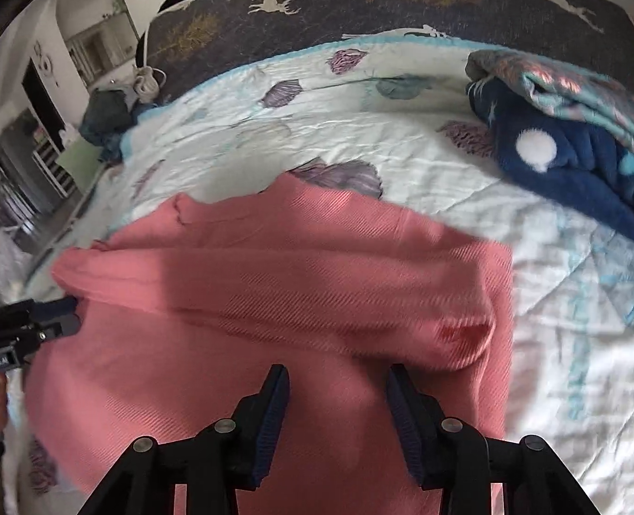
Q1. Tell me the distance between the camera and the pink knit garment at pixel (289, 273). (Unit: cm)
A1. 14.4

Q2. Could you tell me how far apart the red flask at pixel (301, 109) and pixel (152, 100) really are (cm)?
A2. Not in view.

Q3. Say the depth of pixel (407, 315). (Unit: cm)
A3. 11.4

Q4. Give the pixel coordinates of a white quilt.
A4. (429, 125)

